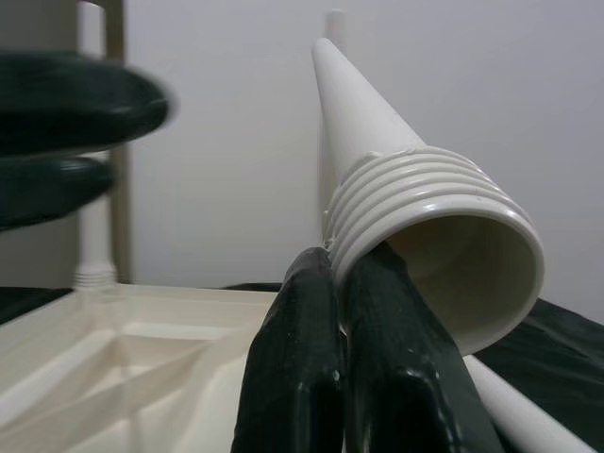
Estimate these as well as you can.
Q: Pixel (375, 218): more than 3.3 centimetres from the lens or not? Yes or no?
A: Yes.
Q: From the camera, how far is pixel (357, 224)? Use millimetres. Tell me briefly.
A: Pixel (357, 224) sits 79 millimetres from the camera.
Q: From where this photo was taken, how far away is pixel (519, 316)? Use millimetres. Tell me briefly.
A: Pixel (519, 316) lies at roughly 82 millimetres from the camera.
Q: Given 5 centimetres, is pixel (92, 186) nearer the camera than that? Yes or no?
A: No.
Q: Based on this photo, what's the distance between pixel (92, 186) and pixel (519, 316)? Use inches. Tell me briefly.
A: Taking depth into account, pixel (92, 186) and pixel (519, 316) are 4.6 inches apart.
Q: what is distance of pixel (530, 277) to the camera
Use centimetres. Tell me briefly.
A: Along the camera's viewing axis, pixel (530, 277) is 7.9 centimetres out.
